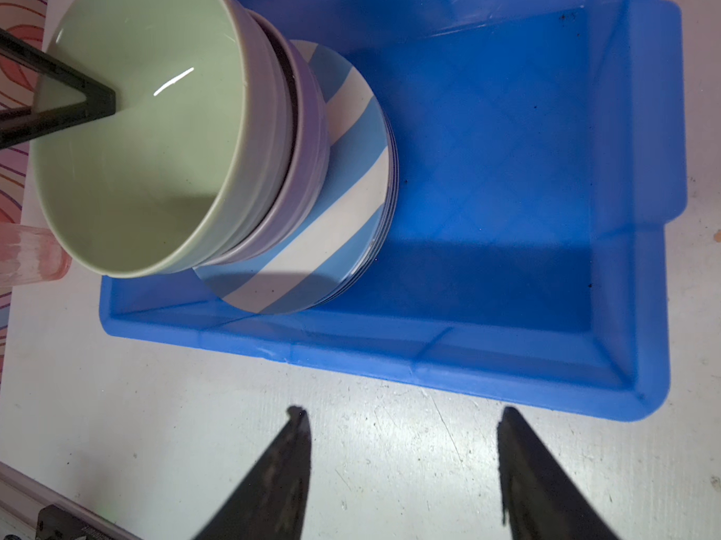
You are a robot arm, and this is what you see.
What planar nudge makes the fingers point straight at the pale green bowl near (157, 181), in metres? Answer in a sentence.
=> You'd go 0.167 m to the left and 0.005 m up.
How far must the arm move sideways so the gripper is aligned with the blue-white striped plate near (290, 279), in metres? Tell me briefly.
=> From here, 0.085 m to the left.
Which direction and how far sideways to align the fingertips with the blue plastic bin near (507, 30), in metres? Answer in a sentence.
=> That's 0.081 m to the right.
Looking down the gripper's axis, how far ahead of the tips is the pale green bowl, in metres? Tell me briefly.
=> 0.171 m ahead.
In the gripper frame, how far must I translate up or down so I'm aligned with the blue plastic bin, in metres? Tell me briefly.
=> Around 0.092 m up, I think.
